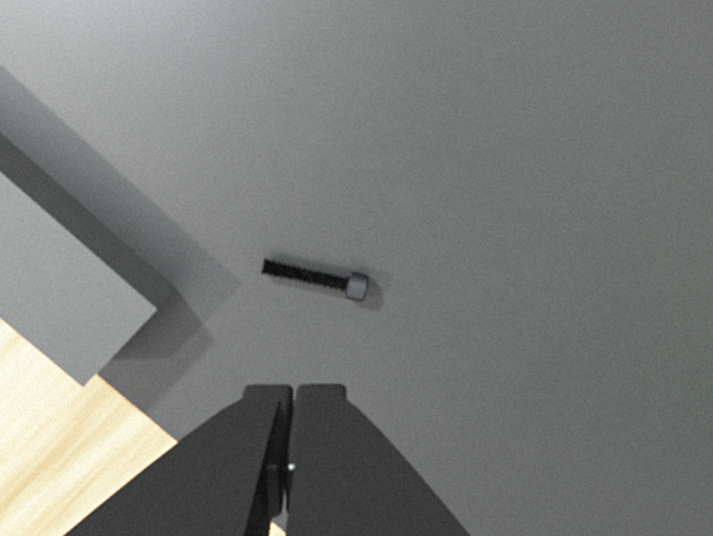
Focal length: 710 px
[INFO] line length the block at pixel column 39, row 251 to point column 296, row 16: 141 millimeters
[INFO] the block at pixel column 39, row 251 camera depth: 284 millimeters
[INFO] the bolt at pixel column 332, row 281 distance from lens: 311 millimeters
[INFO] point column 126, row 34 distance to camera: 294 millimeters
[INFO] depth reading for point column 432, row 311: 324 millimeters
